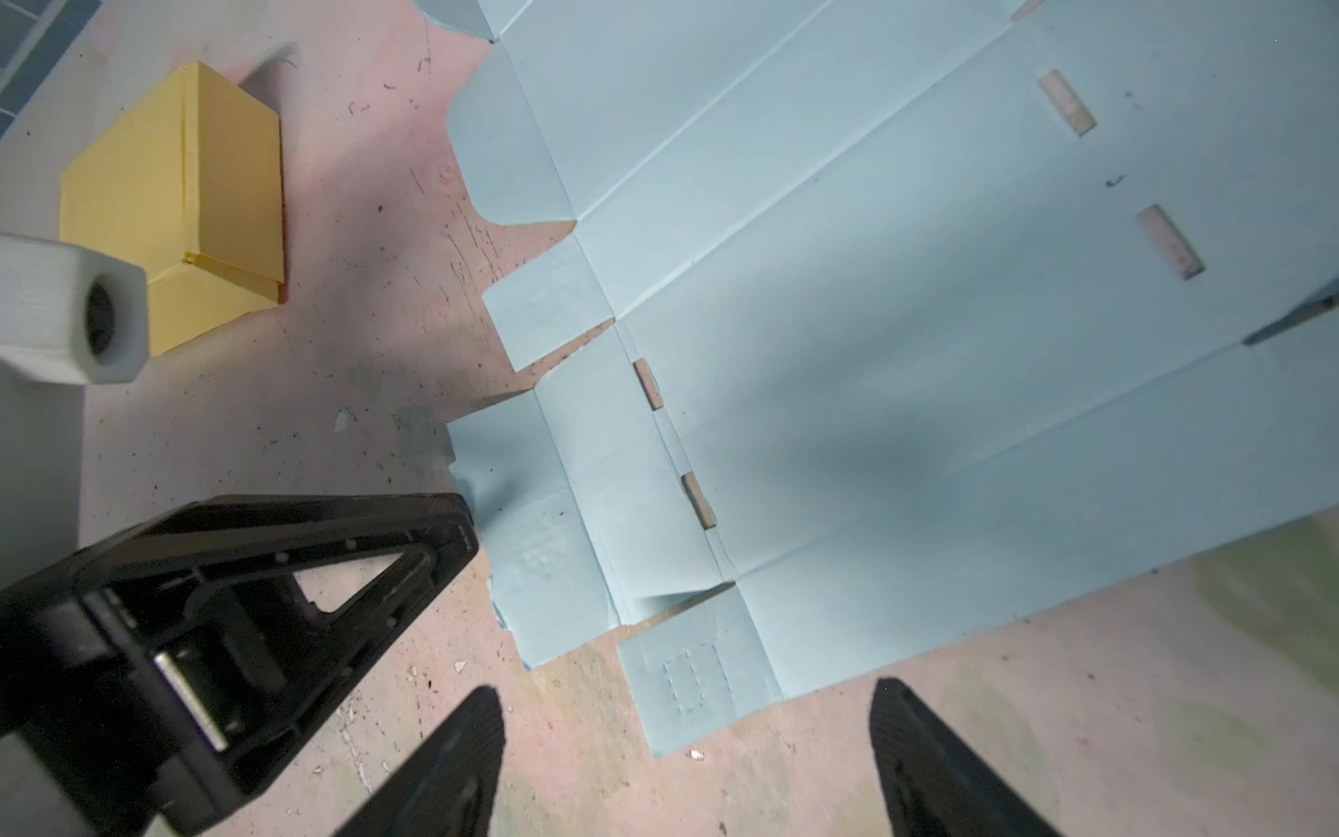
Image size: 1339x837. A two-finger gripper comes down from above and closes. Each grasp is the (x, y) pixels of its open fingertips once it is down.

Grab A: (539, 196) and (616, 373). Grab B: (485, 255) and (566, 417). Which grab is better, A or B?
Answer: B

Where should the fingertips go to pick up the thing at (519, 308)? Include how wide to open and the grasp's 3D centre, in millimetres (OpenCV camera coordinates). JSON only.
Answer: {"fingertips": [[511, 255], [574, 377]], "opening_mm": 62, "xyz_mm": [-58, -48, 196]}

